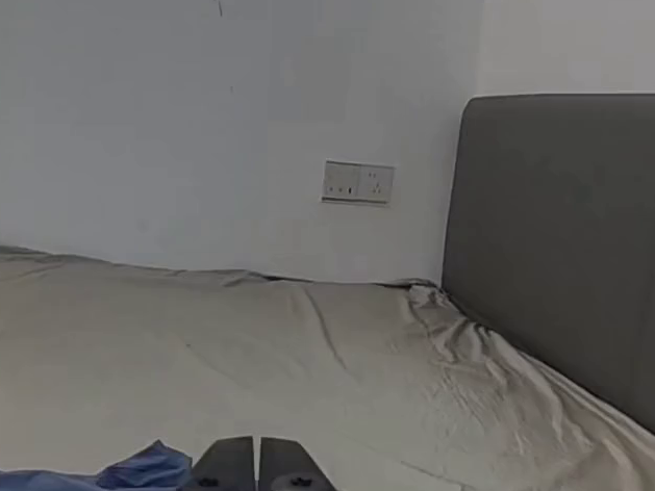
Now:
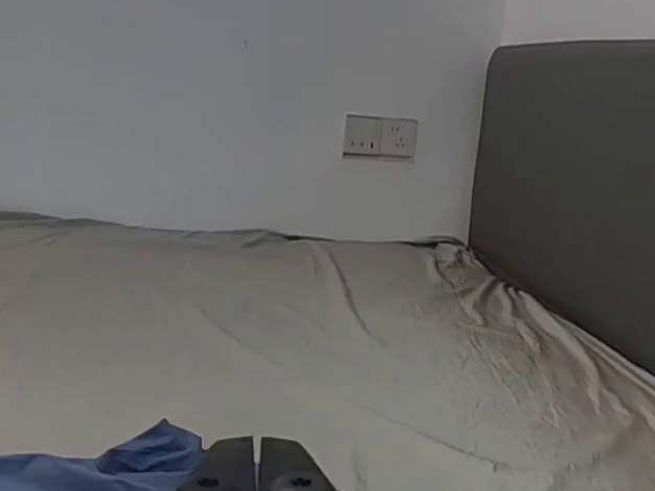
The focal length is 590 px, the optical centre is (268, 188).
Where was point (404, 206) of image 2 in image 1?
[380, 250]
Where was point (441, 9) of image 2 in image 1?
[418, 62]
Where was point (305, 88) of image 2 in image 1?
[287, 135]
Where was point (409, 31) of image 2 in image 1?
[387, 82]
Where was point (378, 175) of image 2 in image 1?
[355, 219]
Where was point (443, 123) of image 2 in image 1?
[418, 170]
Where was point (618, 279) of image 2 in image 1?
[580, 318]
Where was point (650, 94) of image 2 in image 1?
[611, 145]
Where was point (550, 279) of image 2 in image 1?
[518, 319]
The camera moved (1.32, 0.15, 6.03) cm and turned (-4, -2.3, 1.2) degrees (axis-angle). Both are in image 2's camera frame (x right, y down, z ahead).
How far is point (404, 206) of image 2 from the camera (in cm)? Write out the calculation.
In image 1: (380, 250)
Lens distortion: small
Corrected for the turn = (380, 250) rotated by (4, 2.3, -1.2) degrees = (405, 206)
Disparity in x = 405 - 404 = 1 px, too small to triangulate
Depth ≈ 143.0 cm
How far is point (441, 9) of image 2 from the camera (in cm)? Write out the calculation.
In image 1: (418, 62)
Lens distortion: too large to triangulate
Depth ≈ 134.3 cm
